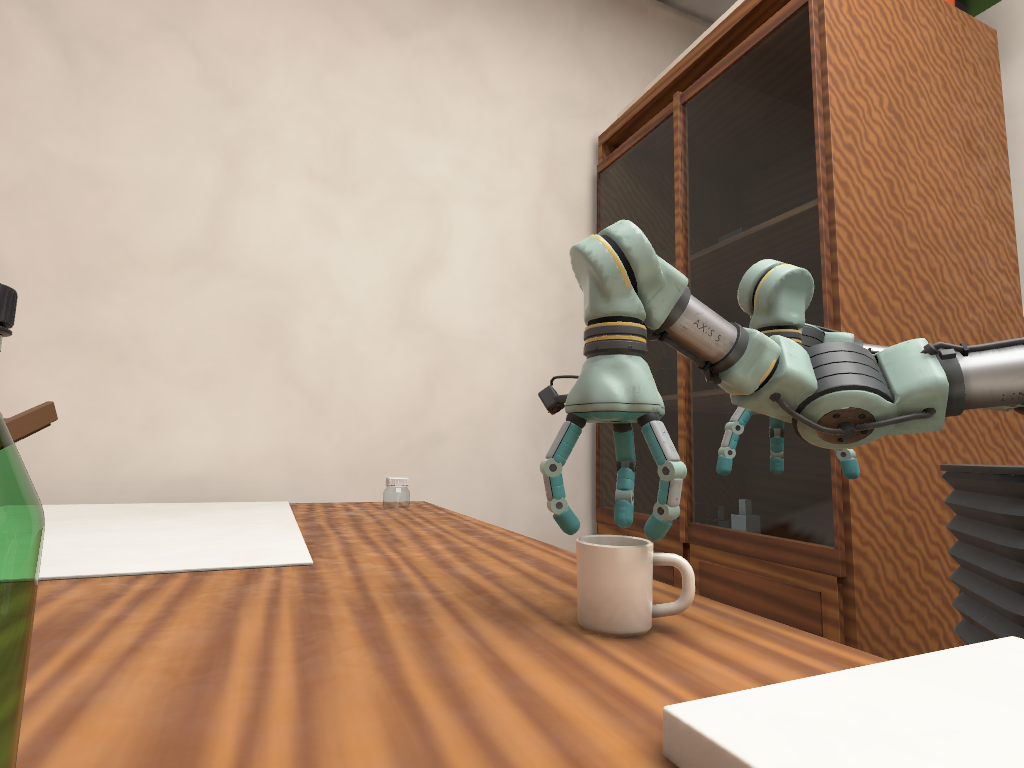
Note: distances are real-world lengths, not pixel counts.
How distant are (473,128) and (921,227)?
1490 millimetres

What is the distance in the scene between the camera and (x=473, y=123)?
2.10m

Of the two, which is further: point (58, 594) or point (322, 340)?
point (322, 340)

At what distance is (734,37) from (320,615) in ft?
6.31

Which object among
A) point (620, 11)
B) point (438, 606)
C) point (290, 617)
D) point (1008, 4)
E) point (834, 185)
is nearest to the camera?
point (290, 617)

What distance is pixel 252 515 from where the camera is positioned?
1216 millimetres

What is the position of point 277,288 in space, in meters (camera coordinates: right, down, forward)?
(-0.745, -0.303, 1.760)

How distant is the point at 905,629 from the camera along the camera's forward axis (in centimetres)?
124.2

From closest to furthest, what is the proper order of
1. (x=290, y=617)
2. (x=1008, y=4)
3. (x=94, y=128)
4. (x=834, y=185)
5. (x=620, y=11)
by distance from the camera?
(x=290, y=617) → (x=834, y=185) → (x=94, y=128) → (x=1008, y=4) → (x=620, y=11)

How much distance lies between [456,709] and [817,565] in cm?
119.0

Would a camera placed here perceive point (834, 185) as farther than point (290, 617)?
Yes

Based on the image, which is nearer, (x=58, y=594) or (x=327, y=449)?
(x=58, y=594)

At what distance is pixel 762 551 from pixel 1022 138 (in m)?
1.67

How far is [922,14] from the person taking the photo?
5.035 ft

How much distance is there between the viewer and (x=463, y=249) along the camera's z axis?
6.673 feet

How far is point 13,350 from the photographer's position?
4.844 ft

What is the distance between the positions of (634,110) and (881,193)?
1.01m

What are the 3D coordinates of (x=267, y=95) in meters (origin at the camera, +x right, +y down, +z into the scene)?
(-0.798, -0.942, 1.809)

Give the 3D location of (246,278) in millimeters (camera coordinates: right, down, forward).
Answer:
(-827, -329, 1726)

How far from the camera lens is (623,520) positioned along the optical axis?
1.774 feet

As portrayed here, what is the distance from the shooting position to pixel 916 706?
29.5cm

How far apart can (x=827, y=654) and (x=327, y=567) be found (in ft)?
1.87

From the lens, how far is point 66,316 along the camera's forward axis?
60.26 inches
